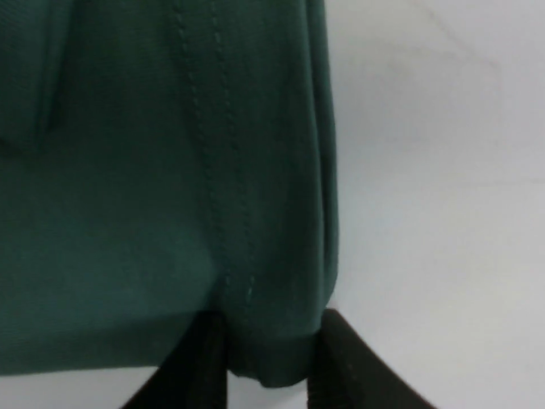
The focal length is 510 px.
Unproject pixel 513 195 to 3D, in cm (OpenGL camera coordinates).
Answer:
(4.9, 0.2, -10.9)

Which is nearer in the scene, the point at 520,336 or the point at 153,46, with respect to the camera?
the point at 153,46

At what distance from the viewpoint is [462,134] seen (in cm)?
10.2

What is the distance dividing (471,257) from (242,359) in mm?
55

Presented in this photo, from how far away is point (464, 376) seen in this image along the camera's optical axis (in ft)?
0.422

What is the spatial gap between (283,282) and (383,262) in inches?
0.89

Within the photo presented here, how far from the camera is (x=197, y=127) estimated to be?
10.1cm

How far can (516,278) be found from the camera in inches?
4.61

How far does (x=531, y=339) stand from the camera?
0.409 ft

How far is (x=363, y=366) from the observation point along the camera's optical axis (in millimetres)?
88

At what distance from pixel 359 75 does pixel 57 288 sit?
3.07 inches

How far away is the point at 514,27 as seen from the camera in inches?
3.71

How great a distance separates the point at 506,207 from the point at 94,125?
8.5cm

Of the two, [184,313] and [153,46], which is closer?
[153,46]

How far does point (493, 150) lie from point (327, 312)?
47 mm

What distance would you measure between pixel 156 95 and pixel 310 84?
2.9 cm

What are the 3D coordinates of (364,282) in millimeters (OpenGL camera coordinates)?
(21, -17, -116)

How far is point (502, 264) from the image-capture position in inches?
4.56

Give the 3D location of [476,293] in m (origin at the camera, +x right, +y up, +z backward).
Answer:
(0.046, -0.020, -0.119)

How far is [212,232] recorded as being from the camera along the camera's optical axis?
0.110m
